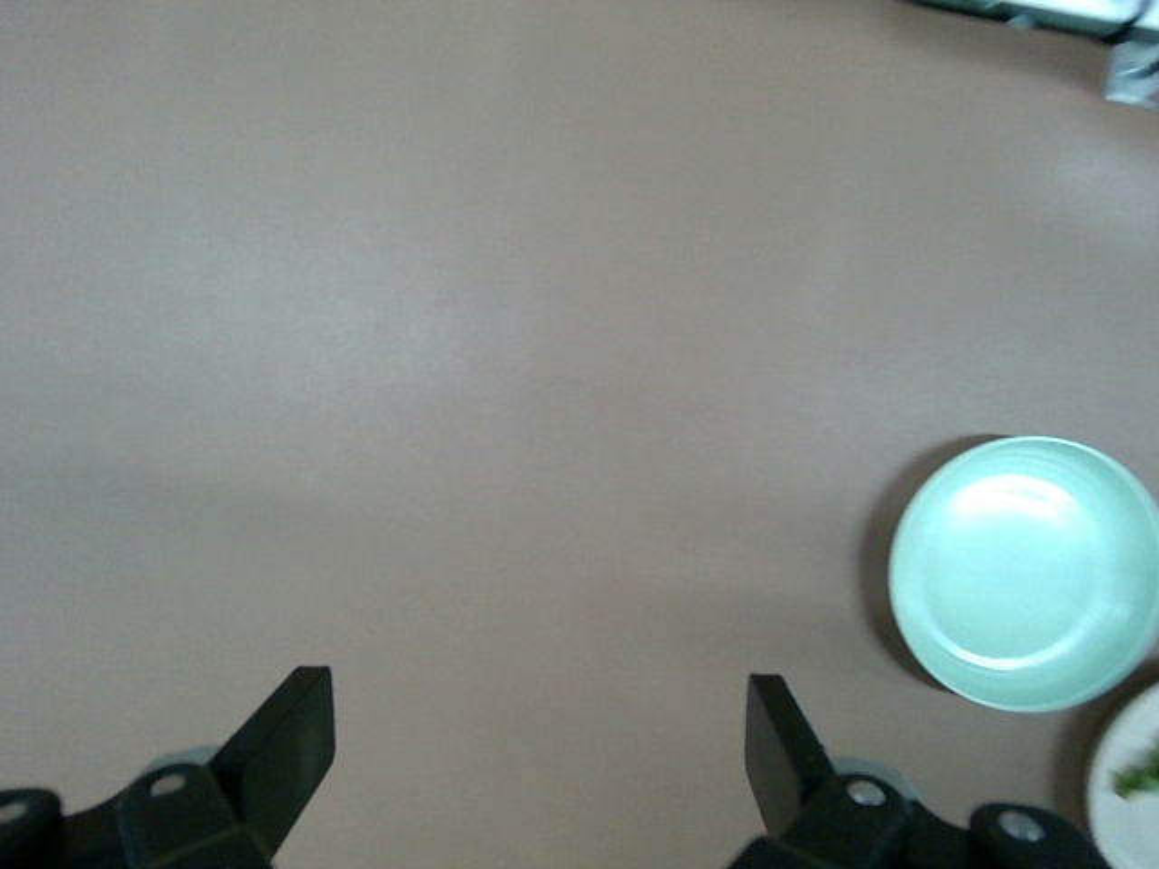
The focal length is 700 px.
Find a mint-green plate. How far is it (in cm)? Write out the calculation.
Position in the image: (1024, 562)
Edge pixels: (1024, 437), (1024, 710)
Size in the image = 710 - 437 = 273 px
Physical size ≈ 19.8 cm
Depth = focal length · physical size / size in the image = 700 · 19.8 / 273 = 50.8 cm
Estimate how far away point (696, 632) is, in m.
0.525
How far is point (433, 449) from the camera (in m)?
0.519
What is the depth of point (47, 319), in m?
0.515
